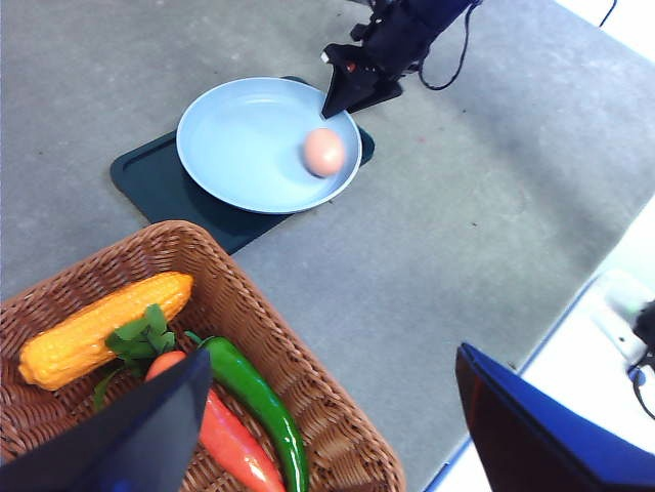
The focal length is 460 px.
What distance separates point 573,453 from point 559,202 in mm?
561

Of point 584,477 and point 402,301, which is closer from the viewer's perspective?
point 584,477

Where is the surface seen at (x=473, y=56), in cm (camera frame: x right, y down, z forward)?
(20.2, -28.8, 71.3)

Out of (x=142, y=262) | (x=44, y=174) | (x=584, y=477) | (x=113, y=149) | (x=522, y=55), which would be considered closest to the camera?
(x=584, y=477)

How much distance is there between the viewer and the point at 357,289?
46.9cm

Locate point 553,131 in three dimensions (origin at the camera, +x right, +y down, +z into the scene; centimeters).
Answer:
(29.4, -15.7, 64.8)

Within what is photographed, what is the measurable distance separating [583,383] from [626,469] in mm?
440

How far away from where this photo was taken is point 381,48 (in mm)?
518

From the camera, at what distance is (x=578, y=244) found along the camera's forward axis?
54.6 centimetres

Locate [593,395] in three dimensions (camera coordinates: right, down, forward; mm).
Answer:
(242, 143, 448)

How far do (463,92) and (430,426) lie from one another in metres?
0.464

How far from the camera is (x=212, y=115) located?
0.548m

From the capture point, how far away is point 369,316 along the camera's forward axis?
1.494ft

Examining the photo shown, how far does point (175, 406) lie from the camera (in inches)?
3.93

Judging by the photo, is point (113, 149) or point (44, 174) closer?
point (44, 174)

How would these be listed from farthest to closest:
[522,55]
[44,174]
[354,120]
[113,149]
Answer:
[522,55] → [354,120] → [113,149] → [44,174]

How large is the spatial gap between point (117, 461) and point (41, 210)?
46.8 centimetres

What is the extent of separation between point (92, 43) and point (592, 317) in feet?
2.234

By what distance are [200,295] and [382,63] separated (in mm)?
324

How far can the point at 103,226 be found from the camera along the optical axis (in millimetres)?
464

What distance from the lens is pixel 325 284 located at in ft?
1.529

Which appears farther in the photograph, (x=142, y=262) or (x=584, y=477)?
(x=142, y=262)

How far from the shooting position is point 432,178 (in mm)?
565
